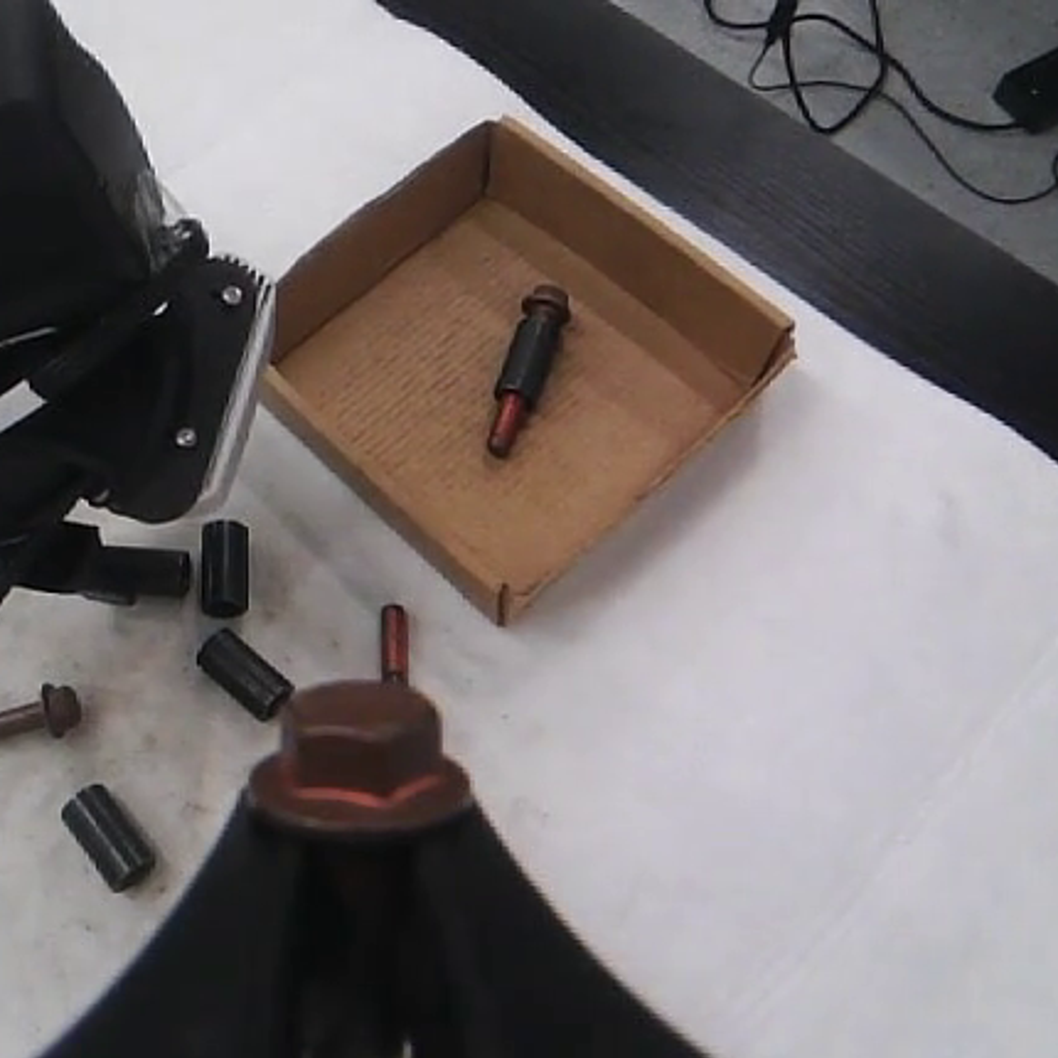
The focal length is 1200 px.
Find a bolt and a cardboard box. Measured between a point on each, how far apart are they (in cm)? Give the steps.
Bolt: pixel (357, 766), depth ≈ 10.3 cm
Cardboard box: pixel (407, 370), depth ≈ 49.7 cm
Offset in the image plane ≈ 9.0 cm
Depth offset = 49.7 − 10.3 = 39.4 cm
Total distance = √(offset in the image plane² + depth offset²) = √(9.0² + 39.4²) = 40.4 cm
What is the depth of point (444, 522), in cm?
46.9
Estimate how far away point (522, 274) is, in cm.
51.1
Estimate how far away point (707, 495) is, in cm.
46.7
